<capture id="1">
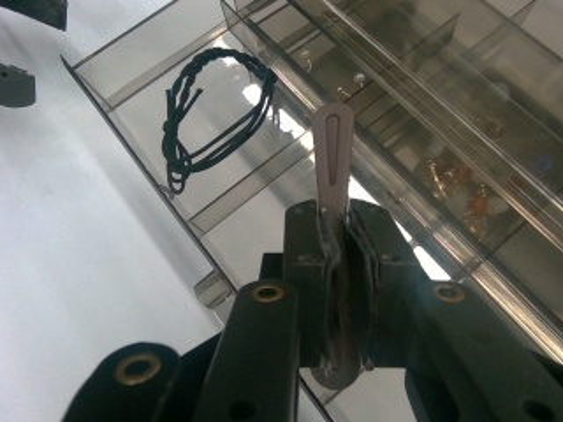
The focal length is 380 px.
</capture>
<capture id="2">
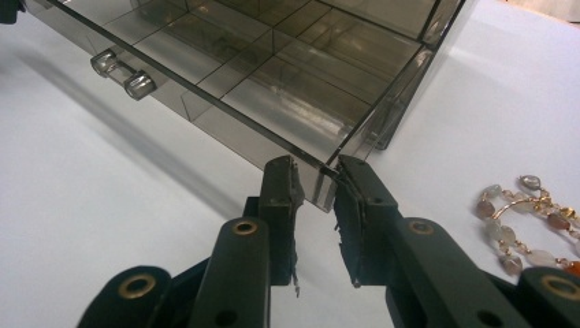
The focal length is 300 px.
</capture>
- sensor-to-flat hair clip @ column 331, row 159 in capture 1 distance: 96 millimeters.
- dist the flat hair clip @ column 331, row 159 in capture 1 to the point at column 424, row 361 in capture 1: 51 millimeters.
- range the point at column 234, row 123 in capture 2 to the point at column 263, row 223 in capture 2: 51 millimeters.
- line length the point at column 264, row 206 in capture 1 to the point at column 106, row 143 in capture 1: 111 millimeters.
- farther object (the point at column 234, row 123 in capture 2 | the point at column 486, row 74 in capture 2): The point at column 486, row 74 in capture 2.
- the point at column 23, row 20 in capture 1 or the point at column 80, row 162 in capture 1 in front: The point at column 80, row 162 in capture 1.
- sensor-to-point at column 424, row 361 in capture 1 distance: 65 millimeters.
